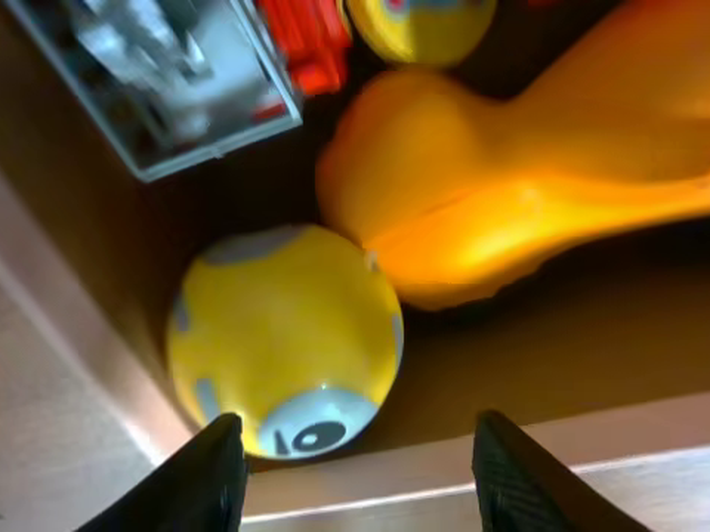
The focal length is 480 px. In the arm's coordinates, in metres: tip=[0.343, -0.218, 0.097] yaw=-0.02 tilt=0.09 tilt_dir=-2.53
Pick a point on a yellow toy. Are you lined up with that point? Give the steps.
Yellow toy: pixel (284, 325)
Spot straight below the gripper: (365, 374)
Gap right in the picture ≈ -0.018 m
Gap up in the picture ≈ 0.012 m
Picture right, in the arm's axes = (cos(yaw), sin(yaw)) = (cos(-0.02), sin(-0.02)) = (1.000, -0.020)
Picture up, in the arm's axes = (-sin(yaw), cos(yaw)) = (0.020, 1.000)
Move = gap right · picture right + gap up · picture up = -0.018 · (1.000, -0.020) + 0.012 · (0.020, 1.000) = (-0.018, 0.012) m
Goal = tip + move = (0.343, -0.218) + (-0.018, 0.012) = (0.325, -0.206) m
Distance to move = √((-0.018)² + 0.012²) = 0.022 m
Lined up (within 0.02 m)? 0.022 ≥ 0.02, so no
